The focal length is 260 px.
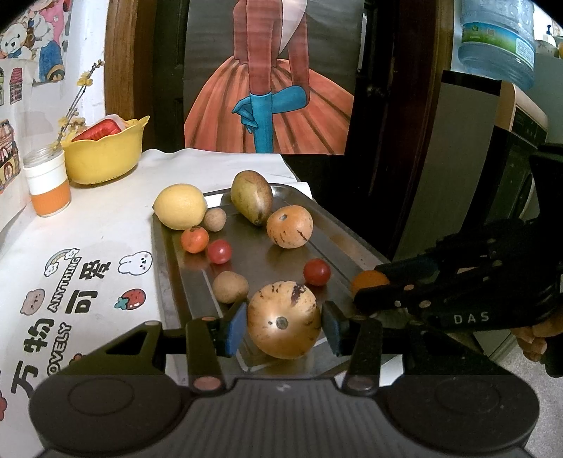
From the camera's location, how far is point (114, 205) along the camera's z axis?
1.119ft

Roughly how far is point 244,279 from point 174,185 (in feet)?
0.495

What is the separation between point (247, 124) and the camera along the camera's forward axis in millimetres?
798

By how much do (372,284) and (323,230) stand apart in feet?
0.406

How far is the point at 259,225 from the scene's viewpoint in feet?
1.016

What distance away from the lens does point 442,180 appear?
64.9cm

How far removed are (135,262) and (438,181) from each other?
2.552 feet

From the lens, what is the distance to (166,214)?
26.9 centimetres

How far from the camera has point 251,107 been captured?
2.511 ft

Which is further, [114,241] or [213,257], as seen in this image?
[114,241]

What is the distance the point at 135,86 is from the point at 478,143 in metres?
0.866

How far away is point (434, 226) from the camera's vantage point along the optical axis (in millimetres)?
710

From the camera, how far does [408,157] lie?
0.778 m

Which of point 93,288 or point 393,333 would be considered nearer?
point 393,333

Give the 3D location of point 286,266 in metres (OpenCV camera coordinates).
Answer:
(0.002, 0.022, 0.253)

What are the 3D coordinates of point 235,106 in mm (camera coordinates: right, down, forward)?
(-158, -443, 750)

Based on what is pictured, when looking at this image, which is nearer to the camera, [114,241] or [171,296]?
[171,296]
